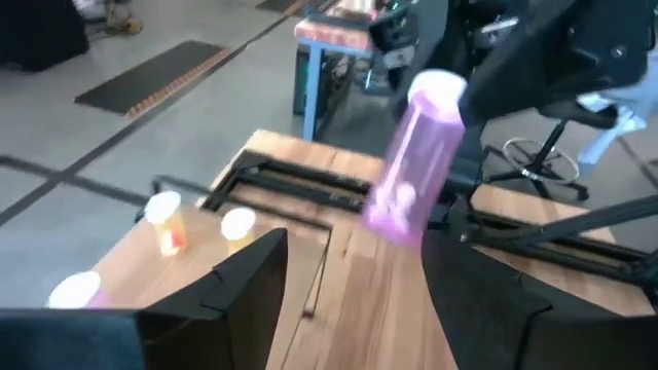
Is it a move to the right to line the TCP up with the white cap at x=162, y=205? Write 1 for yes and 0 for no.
0
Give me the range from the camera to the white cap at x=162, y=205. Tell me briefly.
0.293 m from the camera.
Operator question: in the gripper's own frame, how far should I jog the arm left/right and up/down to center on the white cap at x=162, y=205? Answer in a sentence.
Move the gripper 0.160 m to the left and 0.059 m down.
